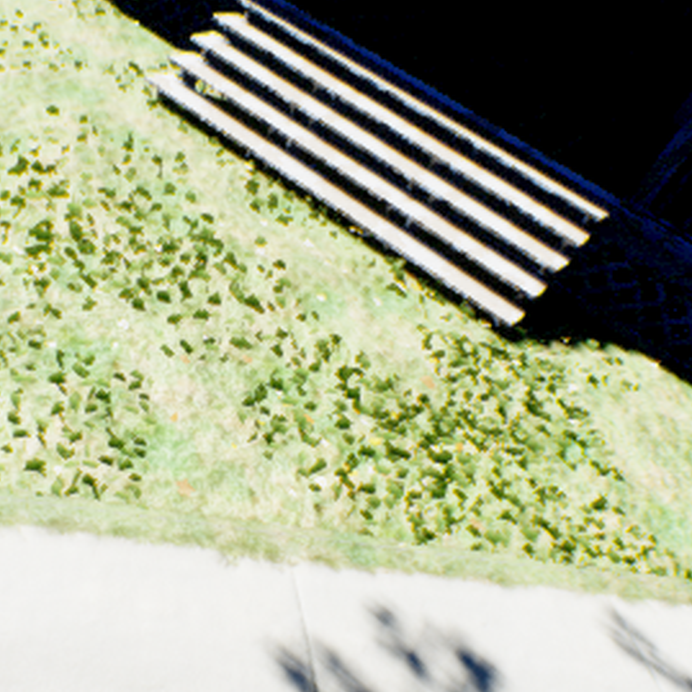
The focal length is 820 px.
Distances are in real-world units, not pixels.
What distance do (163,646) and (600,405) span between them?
5024mm

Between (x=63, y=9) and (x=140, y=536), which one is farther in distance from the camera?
(x=63, y=9)

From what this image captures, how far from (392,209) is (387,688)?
525 centimetres

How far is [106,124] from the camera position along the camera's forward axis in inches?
307

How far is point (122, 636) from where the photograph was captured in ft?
11.9

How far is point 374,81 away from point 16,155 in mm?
3855

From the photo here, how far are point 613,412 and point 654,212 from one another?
2.54 m

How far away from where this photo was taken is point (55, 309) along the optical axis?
5.29 m

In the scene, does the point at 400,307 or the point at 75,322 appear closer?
the point at 75,322

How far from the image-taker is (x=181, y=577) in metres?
4.06

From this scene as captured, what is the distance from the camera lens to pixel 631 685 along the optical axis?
4.97 metres

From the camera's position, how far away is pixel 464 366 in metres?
7.16

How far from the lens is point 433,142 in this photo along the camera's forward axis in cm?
872

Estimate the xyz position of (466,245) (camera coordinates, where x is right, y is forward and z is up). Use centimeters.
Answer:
(105, 813, 92)

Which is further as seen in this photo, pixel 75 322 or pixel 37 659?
pixel 75 322

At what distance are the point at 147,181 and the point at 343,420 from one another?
121 inches

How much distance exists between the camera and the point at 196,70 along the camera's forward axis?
8756 mm

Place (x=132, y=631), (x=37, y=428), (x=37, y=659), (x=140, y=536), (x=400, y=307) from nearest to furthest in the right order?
(x=37, y=659) < (x=132, y=631) < (x=140, y=536) < (x=37, y=428) < (x=400, y=307)

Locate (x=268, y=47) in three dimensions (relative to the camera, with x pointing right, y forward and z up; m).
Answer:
(-0.89, 8.97, 3.16)

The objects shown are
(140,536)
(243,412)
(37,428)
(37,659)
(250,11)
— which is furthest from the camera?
(250,11)

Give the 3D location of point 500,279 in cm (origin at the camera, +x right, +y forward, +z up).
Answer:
(132, 794, 58)

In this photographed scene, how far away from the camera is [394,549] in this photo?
4.92m

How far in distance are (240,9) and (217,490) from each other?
685cm
